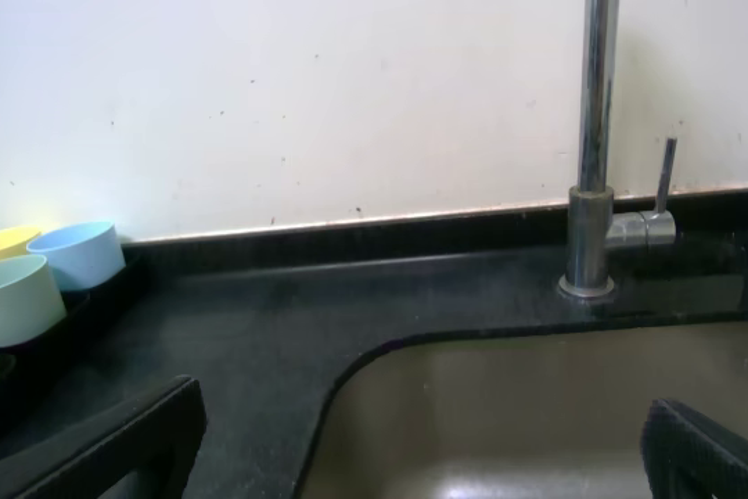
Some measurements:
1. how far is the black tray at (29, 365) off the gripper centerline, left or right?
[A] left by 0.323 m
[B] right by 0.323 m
[A]
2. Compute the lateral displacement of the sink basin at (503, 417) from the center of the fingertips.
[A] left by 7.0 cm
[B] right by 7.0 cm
[B]
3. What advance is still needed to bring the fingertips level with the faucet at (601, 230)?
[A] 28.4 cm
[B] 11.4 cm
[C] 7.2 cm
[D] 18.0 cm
[A]
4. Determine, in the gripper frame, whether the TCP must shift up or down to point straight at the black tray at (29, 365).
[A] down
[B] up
[A]
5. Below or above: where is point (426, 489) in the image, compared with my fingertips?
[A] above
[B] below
[B]
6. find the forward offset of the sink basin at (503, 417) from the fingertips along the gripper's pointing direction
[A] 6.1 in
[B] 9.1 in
[B]
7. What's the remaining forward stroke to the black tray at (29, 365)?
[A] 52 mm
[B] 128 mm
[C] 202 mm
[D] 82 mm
[C]
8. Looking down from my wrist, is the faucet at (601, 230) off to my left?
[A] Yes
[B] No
[B]
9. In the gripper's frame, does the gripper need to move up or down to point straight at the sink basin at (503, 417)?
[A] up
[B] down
[B]
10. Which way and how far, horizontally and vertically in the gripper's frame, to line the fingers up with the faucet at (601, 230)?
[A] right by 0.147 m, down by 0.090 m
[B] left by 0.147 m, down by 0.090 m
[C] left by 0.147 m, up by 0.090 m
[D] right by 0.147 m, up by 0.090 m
[A]
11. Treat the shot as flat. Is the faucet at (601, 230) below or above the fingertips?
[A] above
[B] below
[A]
